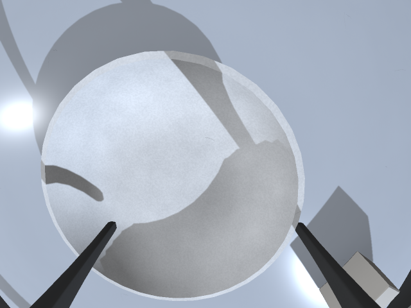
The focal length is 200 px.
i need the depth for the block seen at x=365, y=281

~0.093 metres

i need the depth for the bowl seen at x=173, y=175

~0.096 metres

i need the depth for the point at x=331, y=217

~0.110 metres

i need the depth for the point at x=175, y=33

~0.084 metres

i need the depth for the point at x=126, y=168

~0.095 metres

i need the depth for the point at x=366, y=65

~0.087 metres

